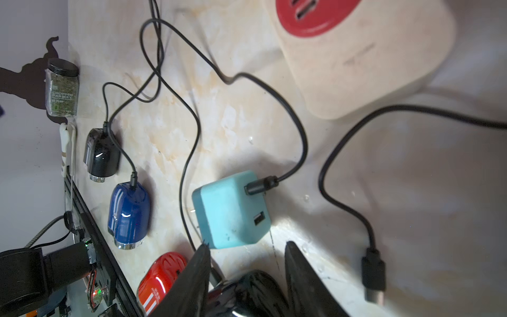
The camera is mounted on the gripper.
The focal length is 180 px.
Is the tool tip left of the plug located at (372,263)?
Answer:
yes
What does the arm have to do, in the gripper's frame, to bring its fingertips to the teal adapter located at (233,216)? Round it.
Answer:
left by 1 centimetre, then up by 1 centimetre, then forward by 2 centimetres
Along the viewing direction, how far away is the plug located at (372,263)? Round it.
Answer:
9 centimetres
